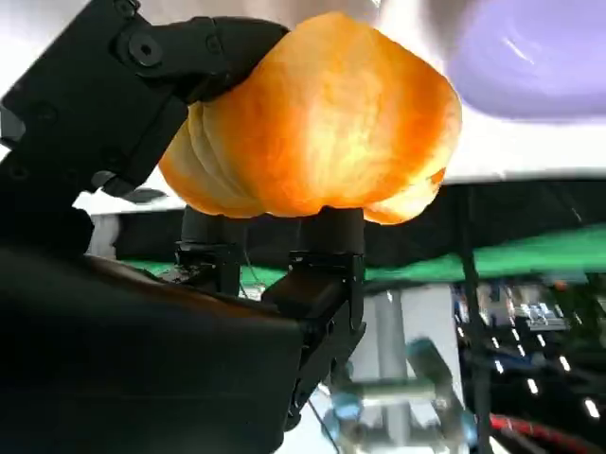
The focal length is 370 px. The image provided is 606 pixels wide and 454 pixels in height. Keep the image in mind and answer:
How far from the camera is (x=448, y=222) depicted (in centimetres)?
74.1

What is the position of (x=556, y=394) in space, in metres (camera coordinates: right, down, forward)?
(2.801, 1.832, 4.071)

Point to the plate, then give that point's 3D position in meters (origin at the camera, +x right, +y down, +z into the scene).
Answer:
[540, 58], at (0.116, -0.085, 0.180)

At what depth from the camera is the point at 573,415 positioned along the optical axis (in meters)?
3.916

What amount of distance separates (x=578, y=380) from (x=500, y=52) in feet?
16.771

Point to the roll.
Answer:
(317, 146)

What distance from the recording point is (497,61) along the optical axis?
173mm

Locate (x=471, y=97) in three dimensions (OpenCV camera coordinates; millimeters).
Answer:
(82, -65, 180)

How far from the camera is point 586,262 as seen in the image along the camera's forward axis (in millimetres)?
762

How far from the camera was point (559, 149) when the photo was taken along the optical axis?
1.138 feet

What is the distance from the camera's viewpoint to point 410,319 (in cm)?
144.3

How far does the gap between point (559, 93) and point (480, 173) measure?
21.3 cm

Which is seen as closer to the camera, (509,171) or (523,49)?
(523,49)

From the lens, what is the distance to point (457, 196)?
28.24 inches

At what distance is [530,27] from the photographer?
0.160 meters

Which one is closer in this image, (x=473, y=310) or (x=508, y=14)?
(x=508, y=14)

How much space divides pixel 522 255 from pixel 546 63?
639 mm

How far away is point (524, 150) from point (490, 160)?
0.030 meters

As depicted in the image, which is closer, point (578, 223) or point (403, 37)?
point (403, 37)
